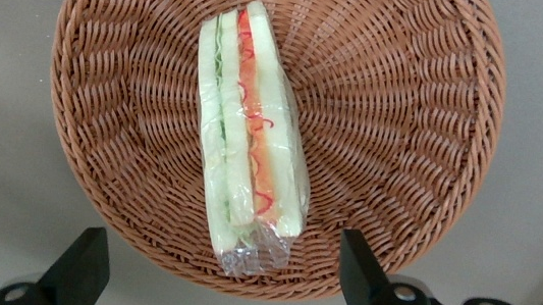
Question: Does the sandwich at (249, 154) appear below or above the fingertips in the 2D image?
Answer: above

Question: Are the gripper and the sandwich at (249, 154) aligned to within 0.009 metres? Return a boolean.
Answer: false

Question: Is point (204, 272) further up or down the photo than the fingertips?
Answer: down

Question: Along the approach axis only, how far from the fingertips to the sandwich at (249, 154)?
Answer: approximately 2.0 inches

